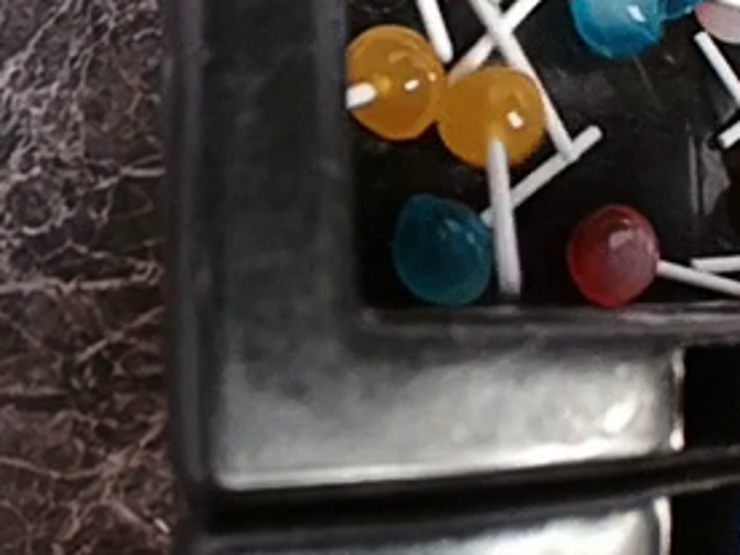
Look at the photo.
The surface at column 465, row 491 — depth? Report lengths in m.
0.053m.
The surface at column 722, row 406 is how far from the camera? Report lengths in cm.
Close to 5.9cm.
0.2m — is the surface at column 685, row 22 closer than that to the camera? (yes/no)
yes
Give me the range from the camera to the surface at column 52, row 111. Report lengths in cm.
I'd say 13.7cm.
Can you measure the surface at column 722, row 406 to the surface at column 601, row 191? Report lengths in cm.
My estimate is 8.9cm.
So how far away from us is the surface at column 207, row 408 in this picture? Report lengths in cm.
4.6cm.
